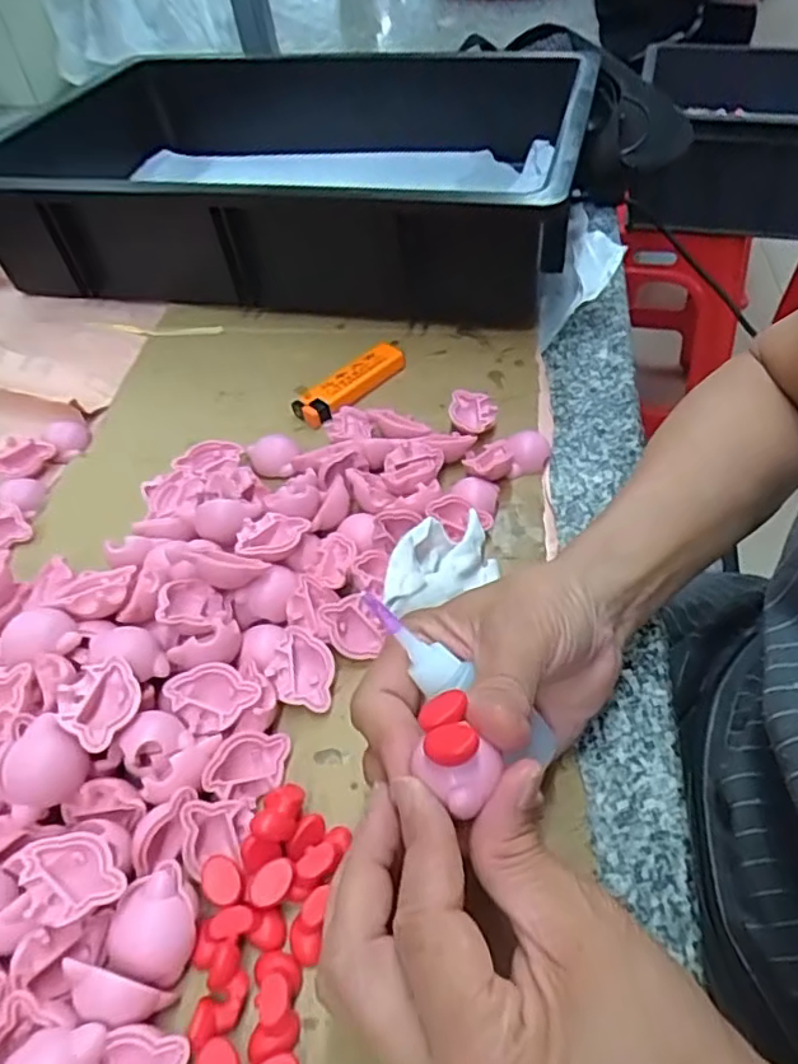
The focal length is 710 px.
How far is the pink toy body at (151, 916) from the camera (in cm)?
24.2
